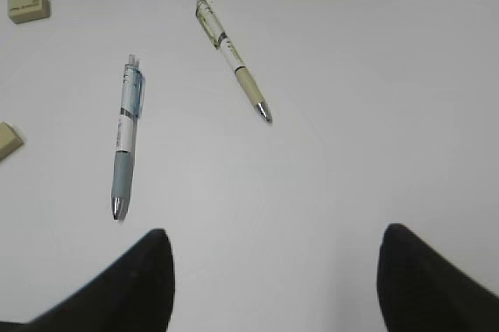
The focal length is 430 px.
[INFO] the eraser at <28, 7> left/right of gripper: Left.
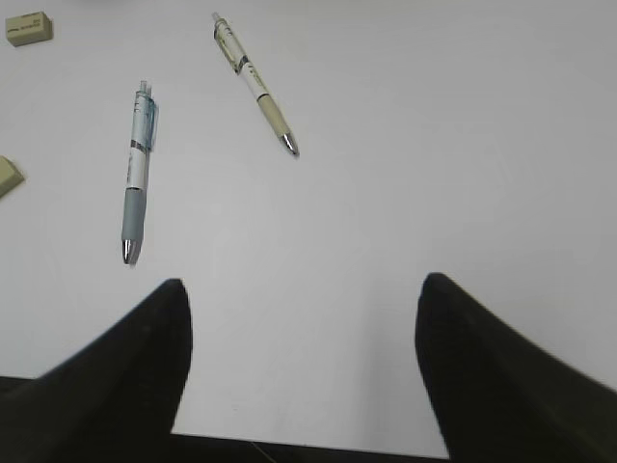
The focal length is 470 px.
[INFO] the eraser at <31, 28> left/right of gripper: Left.
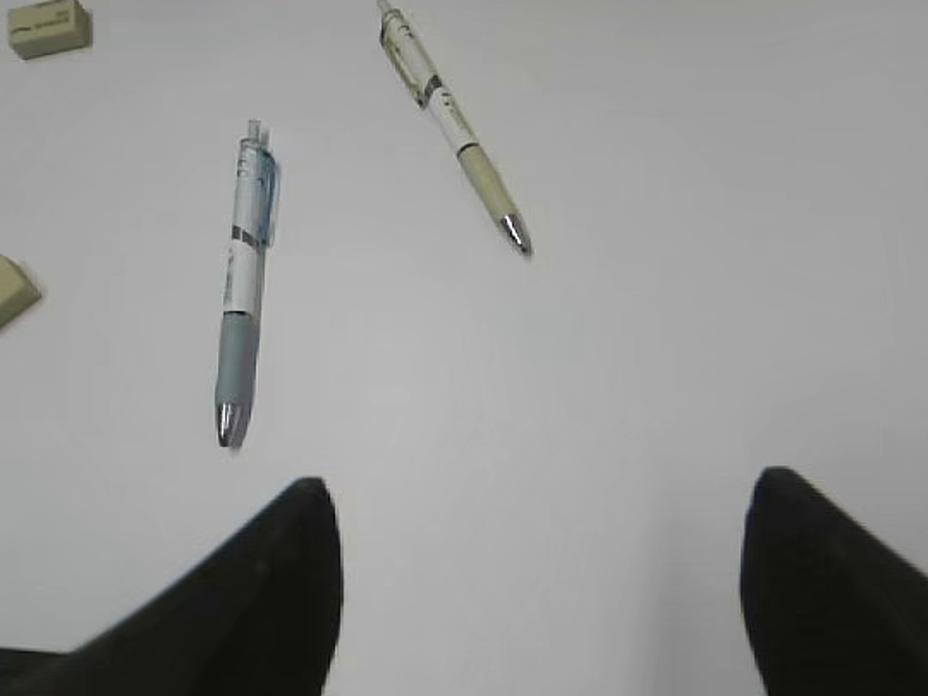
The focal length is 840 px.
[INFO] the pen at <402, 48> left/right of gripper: Left.
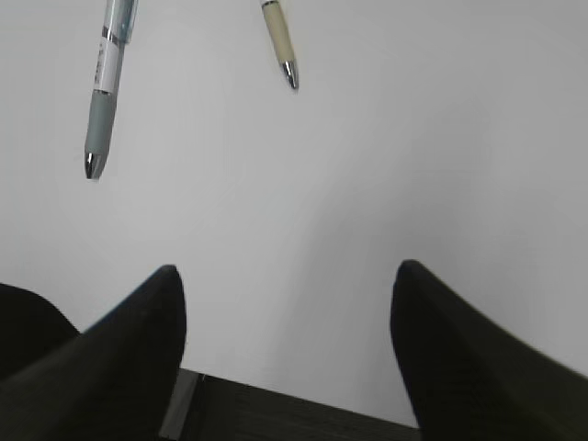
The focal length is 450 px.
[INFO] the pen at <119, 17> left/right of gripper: Left.
